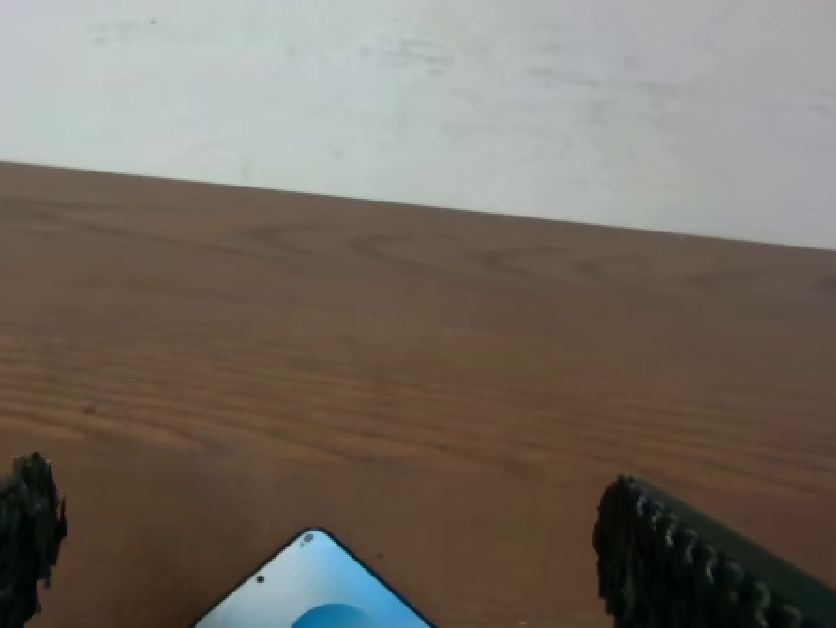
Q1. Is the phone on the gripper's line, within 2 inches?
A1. no

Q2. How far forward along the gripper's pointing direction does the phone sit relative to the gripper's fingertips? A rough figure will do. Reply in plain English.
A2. The forward distance from the fingertips along the approach axis to the phone is 4 inches.

